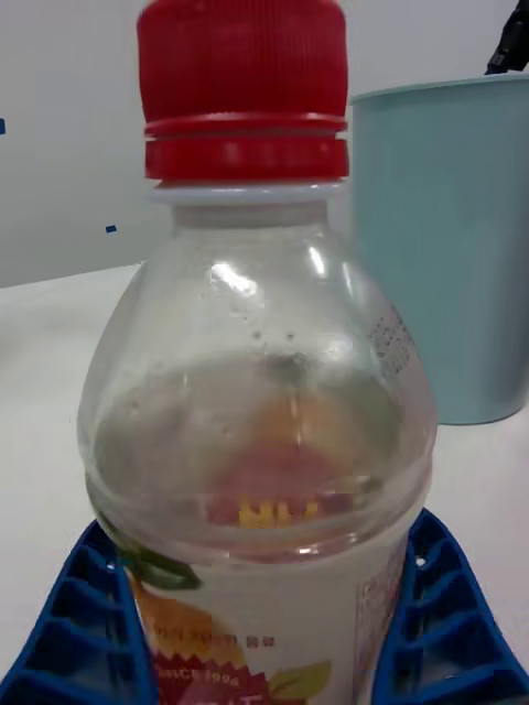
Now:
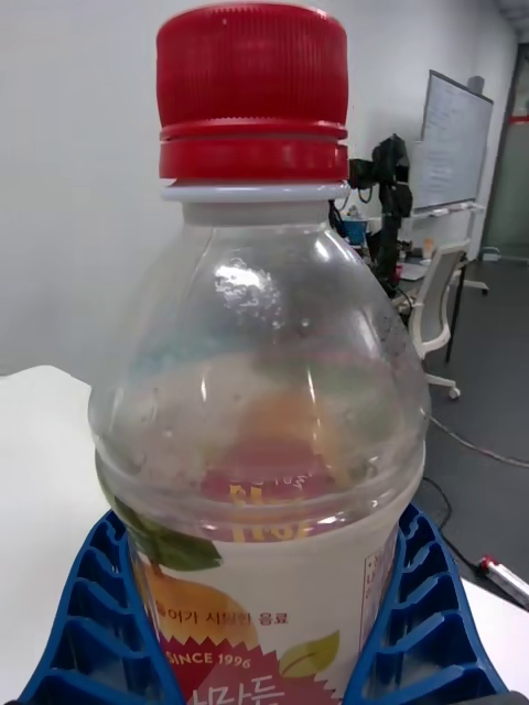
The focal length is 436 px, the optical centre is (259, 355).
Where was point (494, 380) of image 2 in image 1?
out of view
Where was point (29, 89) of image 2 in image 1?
out of view
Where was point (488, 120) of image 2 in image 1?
out of view
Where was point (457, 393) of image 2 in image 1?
out of view
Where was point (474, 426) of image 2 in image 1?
out of view
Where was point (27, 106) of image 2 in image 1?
out of view
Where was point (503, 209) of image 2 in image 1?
out of view
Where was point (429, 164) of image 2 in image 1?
out of view
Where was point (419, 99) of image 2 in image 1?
out of view
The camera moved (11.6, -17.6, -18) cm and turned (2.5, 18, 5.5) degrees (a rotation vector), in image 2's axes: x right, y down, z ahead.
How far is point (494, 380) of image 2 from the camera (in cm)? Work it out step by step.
In image 1: out of view, so can't triangulate
Estimated depth ≈ 274.1 cm
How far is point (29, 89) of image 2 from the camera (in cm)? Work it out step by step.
In image 1: out of view, so can't triangulate
Estimated depth ≈ 130.4 cm
